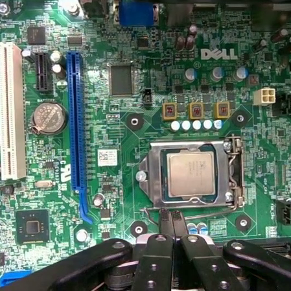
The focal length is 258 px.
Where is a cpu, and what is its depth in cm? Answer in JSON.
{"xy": [191, 173], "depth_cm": 17.6}
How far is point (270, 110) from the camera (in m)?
0.19
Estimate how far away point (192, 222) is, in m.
0.18
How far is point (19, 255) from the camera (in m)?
0.17
